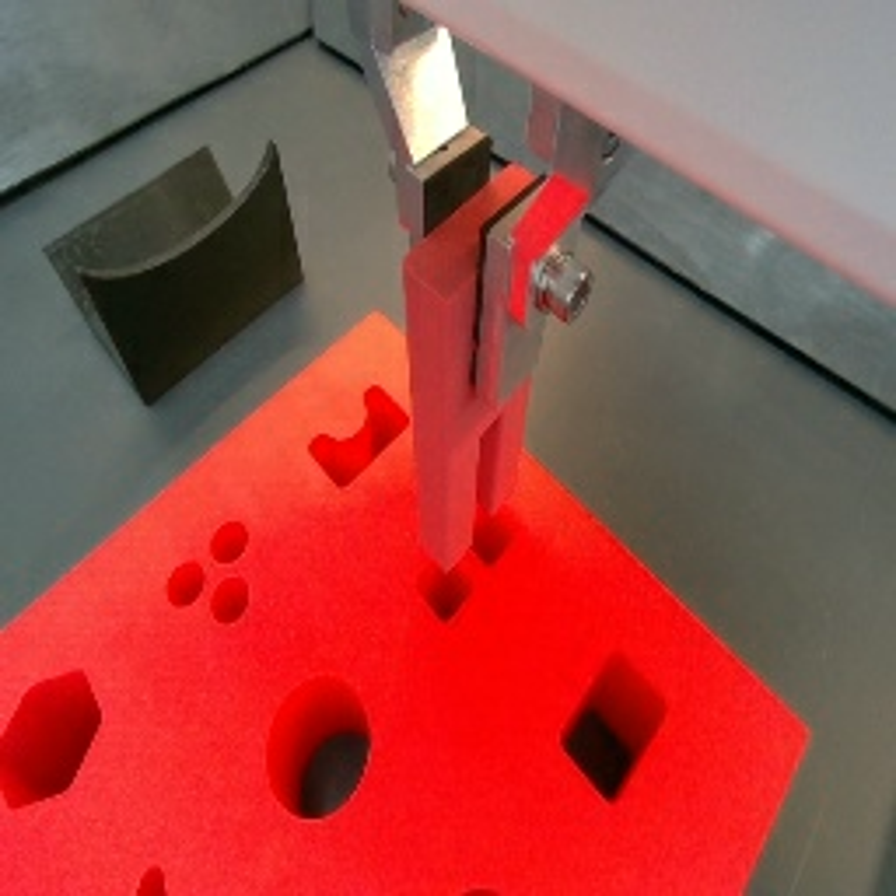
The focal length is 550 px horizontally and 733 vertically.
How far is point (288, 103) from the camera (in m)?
0.486
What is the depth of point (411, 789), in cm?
17.8
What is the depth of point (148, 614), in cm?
20.8
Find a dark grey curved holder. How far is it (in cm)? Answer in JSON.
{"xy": [176, 267], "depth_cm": 30.0}
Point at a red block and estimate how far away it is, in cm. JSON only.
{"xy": [540, 715], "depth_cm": 18.8}
